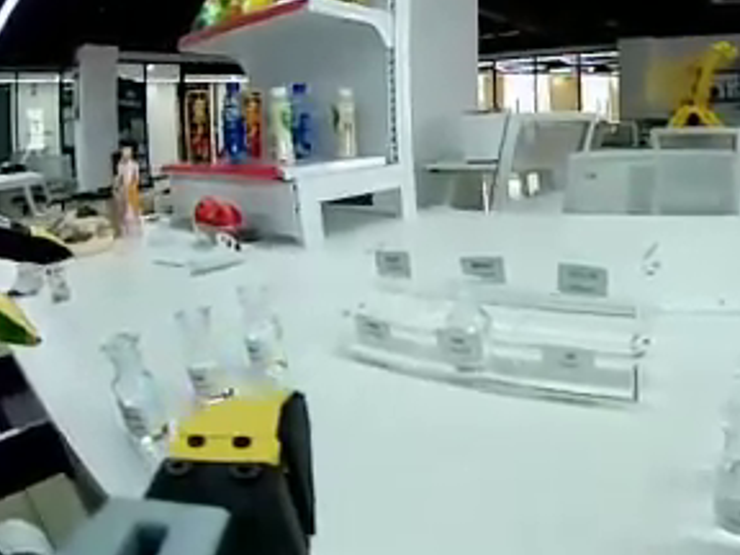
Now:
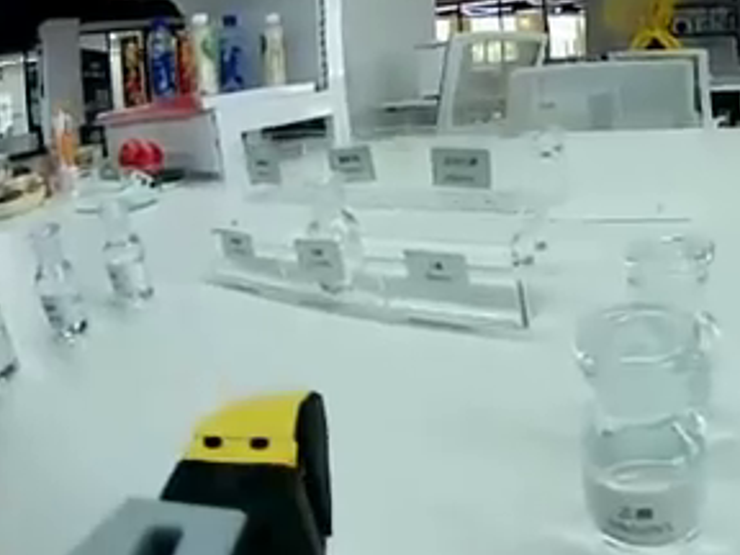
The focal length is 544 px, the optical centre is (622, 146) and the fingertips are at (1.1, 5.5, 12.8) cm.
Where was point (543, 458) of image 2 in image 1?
[655, 492]
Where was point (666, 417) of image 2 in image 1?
out of view
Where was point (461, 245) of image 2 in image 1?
[586, 341]
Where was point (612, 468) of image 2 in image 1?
[732, 488]
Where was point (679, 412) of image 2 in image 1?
out of view
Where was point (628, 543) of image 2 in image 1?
[738, 535]
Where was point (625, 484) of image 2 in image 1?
out of view
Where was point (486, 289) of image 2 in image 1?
[607, 373]
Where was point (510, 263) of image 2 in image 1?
[629, 356]
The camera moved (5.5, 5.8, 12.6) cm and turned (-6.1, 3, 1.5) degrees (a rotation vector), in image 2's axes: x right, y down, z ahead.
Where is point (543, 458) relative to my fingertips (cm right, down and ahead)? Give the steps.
Same point in image 1: (655, 492)
Lens distortion: too large to triangulate
Estimated depth ≈ 21.2 cm
Right of the camera ≈ -3.5 cm
Down from the camera ≈ 13.9 cm
From the fingertips = (right, down, depth) − fingertips = (-3.5, 13.9, 21.2) − (1.1, 5.5, 12.8) = (-4.6, 8.4, 8.4) cm
Would closing now pinch that exact spot? no
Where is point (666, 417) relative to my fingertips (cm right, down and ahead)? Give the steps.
Same point in image 1: out of view, so can't triangulate
Estimated depth ≈ 15.0 cm
Right of the camera ≈ 1.3 cm
Down from the camera ≈ 8.2 cm
From the fingertips = (right, down, depth) − fingertips = (1.3, 8.2, 15.0) − (1.1, 5.5, 12.8) = (0.2, 2.7, 2.2) cm
Would closing now pinch that exact spot? no
